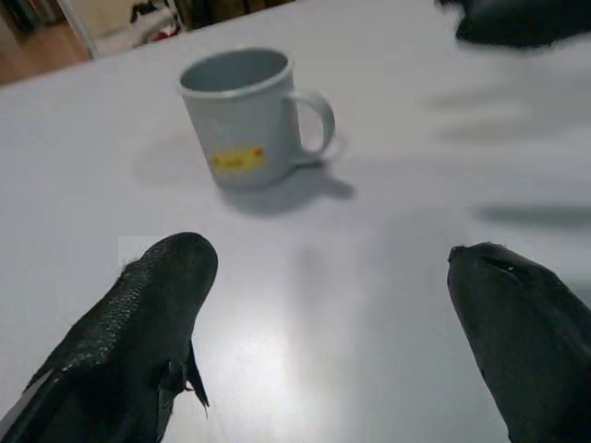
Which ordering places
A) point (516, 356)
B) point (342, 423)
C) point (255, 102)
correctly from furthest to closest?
point (255, 102) > point (342, 423) > point (516, 356)

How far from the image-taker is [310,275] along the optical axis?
22.5 cm

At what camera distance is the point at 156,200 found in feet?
0.945

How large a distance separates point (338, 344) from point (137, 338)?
0.145 metres

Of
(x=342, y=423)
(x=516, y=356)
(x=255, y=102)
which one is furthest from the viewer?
(x=255, y=102)

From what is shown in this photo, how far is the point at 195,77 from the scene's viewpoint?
274 millimetres

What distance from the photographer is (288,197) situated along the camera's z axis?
0.272 m

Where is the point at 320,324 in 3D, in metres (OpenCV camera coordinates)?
(0.012, 0.055, 0.202)

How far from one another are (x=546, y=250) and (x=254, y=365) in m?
0.174

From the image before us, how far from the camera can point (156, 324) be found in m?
0.068

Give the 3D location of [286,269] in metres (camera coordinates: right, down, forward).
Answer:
(-0.007, 0.029, 0.230)

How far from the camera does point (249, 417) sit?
175 millimetres

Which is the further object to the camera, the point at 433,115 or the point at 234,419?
the point at 433,115

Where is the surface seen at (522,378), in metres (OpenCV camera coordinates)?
(0.042, 0.030, 0.071)

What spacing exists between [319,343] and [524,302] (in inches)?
5.39

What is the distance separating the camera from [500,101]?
1.027 ft

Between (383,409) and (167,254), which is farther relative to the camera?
(383,409)

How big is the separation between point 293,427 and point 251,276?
0.089 metres

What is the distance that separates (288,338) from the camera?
0.199m

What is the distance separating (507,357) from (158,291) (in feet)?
0.231

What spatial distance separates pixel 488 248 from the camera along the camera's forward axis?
0.291 ft

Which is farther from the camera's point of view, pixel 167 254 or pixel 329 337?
pixel 329 337
